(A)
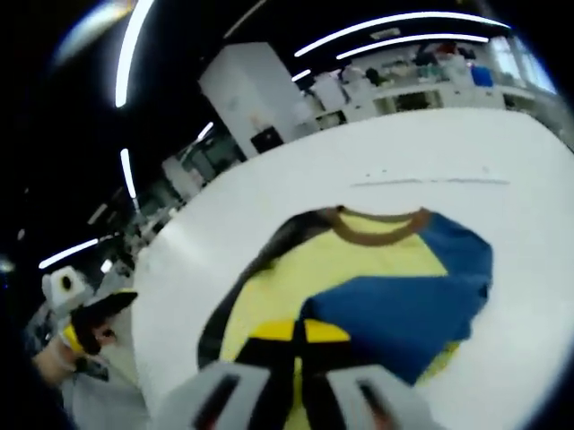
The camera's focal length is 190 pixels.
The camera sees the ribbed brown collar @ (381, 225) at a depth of 21.9 cm.
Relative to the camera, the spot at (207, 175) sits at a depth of 487.6 cm.
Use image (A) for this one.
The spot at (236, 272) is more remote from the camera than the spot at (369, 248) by 10.0 cm.
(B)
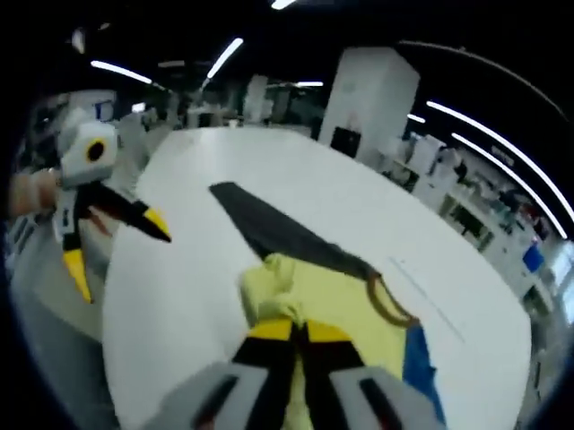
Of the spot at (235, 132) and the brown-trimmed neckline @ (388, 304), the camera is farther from the spot at (235, 132).
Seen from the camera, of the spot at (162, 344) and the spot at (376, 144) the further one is the spot at (376, 144).
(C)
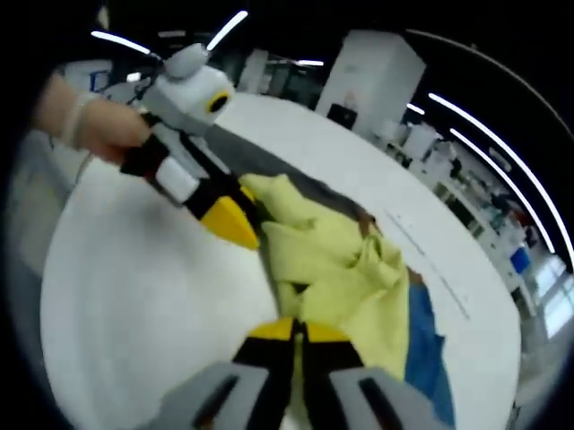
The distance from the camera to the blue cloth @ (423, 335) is 15.8 cm.
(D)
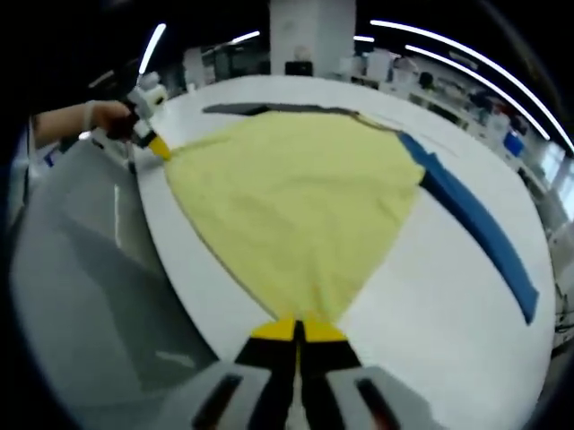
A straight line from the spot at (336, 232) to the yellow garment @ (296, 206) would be 4.8 cm long.
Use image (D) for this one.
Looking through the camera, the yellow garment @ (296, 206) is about 18.4 cm away.
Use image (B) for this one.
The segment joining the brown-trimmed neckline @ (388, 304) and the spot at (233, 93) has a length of 591.8 cm.
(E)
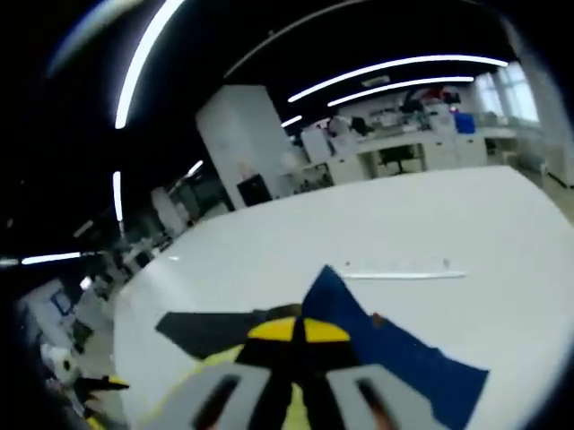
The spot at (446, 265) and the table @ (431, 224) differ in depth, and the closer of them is the spot at (446, 265).
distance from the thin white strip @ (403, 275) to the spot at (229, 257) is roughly 56.5 cm
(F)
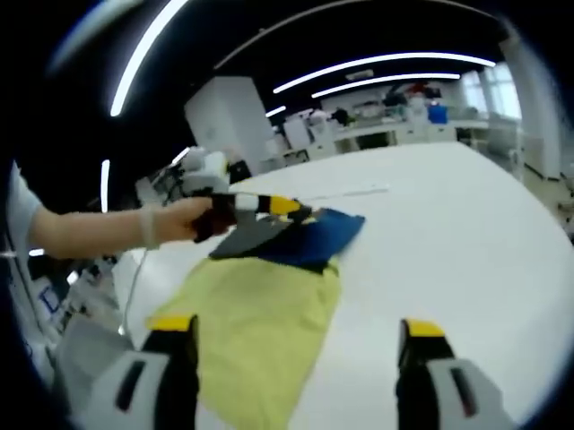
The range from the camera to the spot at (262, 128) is 300.7 cm.
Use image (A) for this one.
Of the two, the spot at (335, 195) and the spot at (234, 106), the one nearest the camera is the spot at (335, 195).
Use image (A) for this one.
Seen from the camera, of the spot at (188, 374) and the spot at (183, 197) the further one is the spot at (183, 197).
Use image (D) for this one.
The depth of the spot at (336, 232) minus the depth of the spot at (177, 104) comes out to -50.8 cm.
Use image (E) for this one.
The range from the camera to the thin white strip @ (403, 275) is 28.3 cm.
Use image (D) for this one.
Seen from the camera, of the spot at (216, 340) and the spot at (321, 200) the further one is the spot at (321, 200).
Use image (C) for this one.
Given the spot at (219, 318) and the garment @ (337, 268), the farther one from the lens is the garment @ (337, 268).
